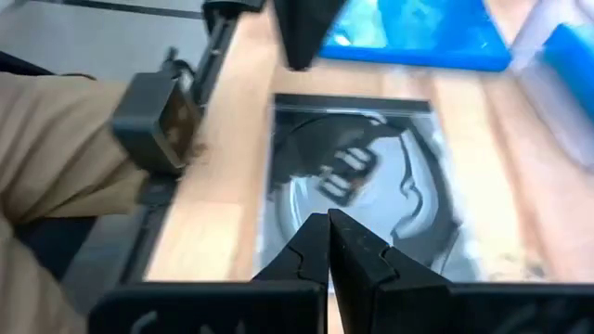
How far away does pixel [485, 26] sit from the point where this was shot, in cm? 29.4
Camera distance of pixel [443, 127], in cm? 23.7
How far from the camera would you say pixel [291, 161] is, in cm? 21.2
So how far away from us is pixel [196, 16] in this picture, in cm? 167.4
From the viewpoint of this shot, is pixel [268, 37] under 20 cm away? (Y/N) N
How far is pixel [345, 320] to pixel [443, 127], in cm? 19.8
